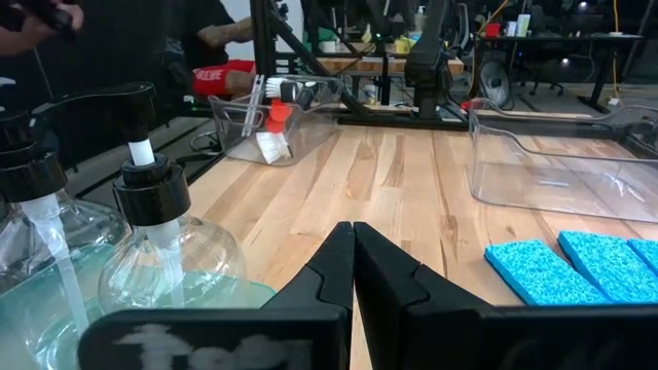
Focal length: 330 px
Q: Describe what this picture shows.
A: A black gripper points over a wooden tabletop holding clear pump bottles, blue sponges and clear plastic bins, with a cluttered workshop behind.
Q: What's the camera depth reading for the spot at <27, 335>?
A: 191 mm.
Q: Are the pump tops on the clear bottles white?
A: No, they're black.
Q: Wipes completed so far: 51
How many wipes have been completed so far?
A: 51 wipes have been completed so far.
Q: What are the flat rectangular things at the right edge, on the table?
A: They are blue sponges.
Q: Is the pump bottles located at <159, 247> less than 100 mm out from the lens? Reply YES or NO.
A: NO.
Q: Compute the norm of the vector from the spot at <314, 103> to the spot at <275, 118>.
A: 122 mm.
Q: nearer the camera? the spot at <528, 33> or the spot at <103, 336>
A: The spot at <103, 336>.
